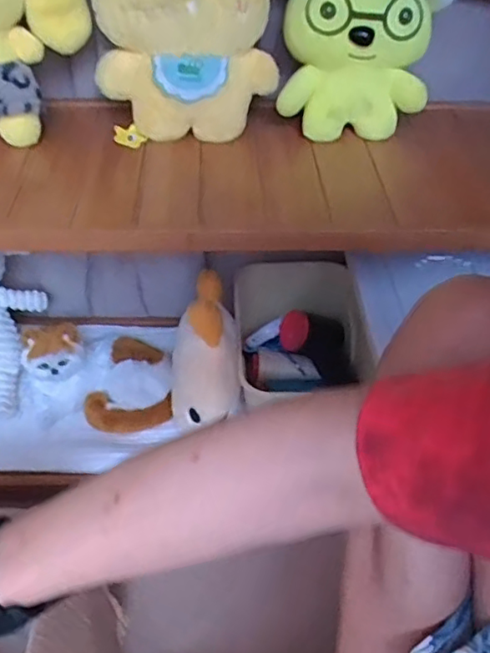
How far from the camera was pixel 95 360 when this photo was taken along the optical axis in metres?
0.829

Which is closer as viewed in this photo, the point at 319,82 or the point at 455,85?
the point at 319,82

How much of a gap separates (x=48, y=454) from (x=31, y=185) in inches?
13.71

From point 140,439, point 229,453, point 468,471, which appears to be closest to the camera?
point 468,471

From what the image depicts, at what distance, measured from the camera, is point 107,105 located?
0.689 metres

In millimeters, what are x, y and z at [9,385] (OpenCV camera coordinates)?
(-328, 83, 823)

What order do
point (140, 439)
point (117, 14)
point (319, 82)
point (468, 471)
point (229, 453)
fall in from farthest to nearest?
point (140, 439) → point (319, 82) → point (117, 14) → point (229, 453) → point (468, 471)

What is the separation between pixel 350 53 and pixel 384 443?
0.502 metres

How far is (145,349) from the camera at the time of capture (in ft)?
2.805

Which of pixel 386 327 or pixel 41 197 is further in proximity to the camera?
pixel 386 327

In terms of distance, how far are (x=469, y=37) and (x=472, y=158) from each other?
15.7 cm

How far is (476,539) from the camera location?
0.858ft

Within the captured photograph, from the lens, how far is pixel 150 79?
61.4 centimetres

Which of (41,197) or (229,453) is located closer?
(229,453)

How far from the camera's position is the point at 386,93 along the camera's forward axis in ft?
2.184

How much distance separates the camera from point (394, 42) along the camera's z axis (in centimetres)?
63.8

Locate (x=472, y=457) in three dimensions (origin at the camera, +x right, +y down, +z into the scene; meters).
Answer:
(0.091, 0.053, 0.238)

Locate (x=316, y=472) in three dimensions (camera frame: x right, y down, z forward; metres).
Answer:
(0.035, 0.071, 0.287)

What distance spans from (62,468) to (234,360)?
0.265m

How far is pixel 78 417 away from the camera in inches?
31.80

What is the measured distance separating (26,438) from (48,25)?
49.3 cm

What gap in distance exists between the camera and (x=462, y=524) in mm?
255

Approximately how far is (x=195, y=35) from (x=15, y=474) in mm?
547
